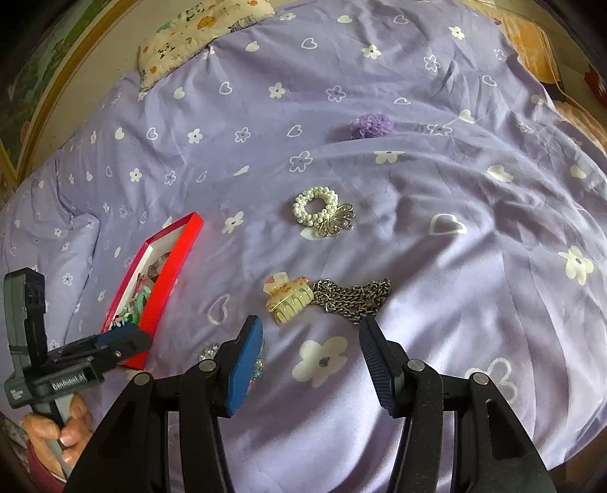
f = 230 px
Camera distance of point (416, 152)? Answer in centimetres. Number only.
26.4
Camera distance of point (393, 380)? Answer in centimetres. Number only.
7.0
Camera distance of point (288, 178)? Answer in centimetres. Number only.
34.5
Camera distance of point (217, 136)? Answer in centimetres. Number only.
51.3
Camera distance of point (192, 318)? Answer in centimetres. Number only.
24.9
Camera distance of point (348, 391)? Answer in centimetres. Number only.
12.3
